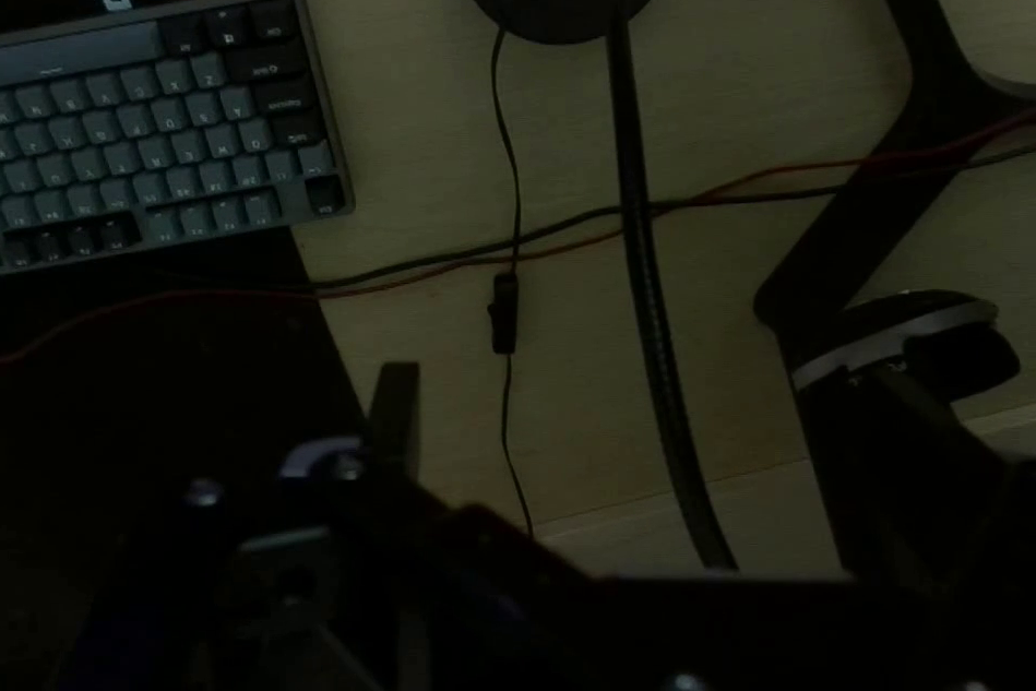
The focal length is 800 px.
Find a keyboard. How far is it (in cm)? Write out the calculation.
Pixel: (119, 132)
Opposite edges: (33, 29), (76, 261)
Span in the image = √((76 − 33)² + (261 − 29)²) = 236 px
Real span ≈ 13.0 cm
Distance = focal length × real span / span in the image = 800 × 13.0 / 236 = 44.1 cm
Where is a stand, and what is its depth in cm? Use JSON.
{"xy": [963, 99], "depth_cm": 48.8}
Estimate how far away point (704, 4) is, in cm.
46.3
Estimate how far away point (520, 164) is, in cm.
50.6
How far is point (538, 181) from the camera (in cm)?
51.4
